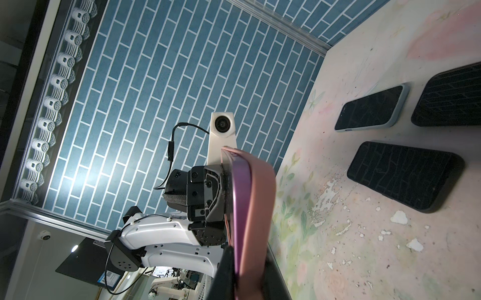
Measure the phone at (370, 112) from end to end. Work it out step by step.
Actual span ≈ 14.2 cm
Endpoints: (335, 125), (403, 102)
Span in the image = sqrt((403 - 335)^2 + (125 - 102)^2) = 72 px
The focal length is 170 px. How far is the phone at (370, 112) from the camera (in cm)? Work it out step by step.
Distance from the camera = focal length * actual span / span in the image = 170 * 14.2 / 72 = 33.5 cm
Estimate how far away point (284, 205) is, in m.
0.552
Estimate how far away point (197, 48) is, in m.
0.664
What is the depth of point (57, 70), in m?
0.612
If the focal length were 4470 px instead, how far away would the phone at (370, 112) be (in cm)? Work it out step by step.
Distance from the camera = focal length * actual span / span in the image = 4470 * 14.2 / 72 = 881.6 cm
